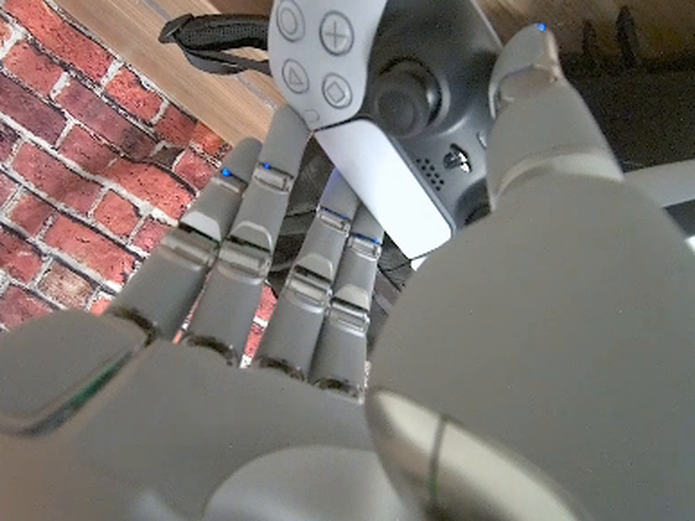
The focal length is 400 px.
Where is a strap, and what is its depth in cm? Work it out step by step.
Location: (209, 35)
Edges: (214, 15), (214, 72)
Apparent span = 72 - 15 = 57 px
Actual span: about 5.0 cm
Depth = focal length * actual span / apparent span = 400 * 5.0 / 57 = 35.1 cm
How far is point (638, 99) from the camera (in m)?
0.190
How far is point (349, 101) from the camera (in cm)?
11.4
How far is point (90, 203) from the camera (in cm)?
70.5
